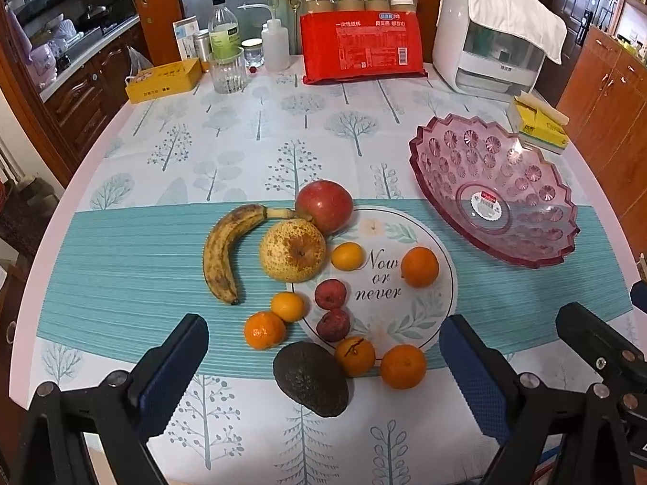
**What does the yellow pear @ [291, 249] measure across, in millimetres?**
Close to 70 mm.

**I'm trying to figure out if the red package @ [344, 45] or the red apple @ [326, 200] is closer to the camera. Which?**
The red apple, by the look of it.

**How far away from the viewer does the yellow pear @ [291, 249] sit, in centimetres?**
I'd say 29.2 cm.

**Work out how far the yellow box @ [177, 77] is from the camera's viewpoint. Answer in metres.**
It's 0.548 m away.

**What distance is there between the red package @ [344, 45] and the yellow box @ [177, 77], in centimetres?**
approx 38.2 cm

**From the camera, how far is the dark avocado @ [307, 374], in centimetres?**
Roughly 22.6 cm.

